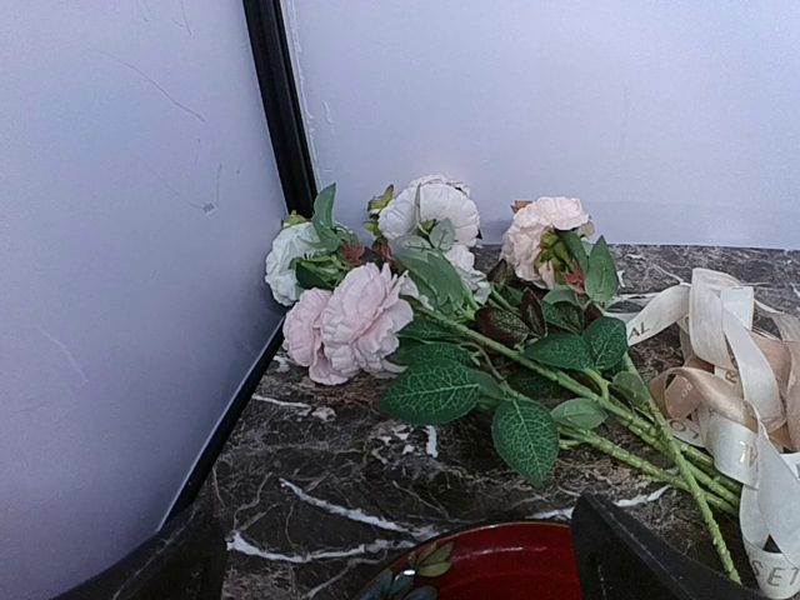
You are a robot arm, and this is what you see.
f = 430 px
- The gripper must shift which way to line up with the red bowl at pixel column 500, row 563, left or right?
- Right
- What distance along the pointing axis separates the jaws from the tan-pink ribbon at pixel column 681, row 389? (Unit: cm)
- ~8.8 cm
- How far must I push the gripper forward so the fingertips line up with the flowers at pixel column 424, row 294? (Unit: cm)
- ~21.2 cm
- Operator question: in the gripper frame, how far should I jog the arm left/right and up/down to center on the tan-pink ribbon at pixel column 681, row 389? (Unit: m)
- 0.149 m to the right, 0.029 m down
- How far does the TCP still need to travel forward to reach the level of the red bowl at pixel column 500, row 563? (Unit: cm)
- ~4.0 cm
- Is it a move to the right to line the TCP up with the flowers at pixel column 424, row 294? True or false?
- True
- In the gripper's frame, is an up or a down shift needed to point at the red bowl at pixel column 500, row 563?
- Down
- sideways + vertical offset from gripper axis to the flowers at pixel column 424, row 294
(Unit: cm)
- 2.1 cm to the right, 2.9 cm down
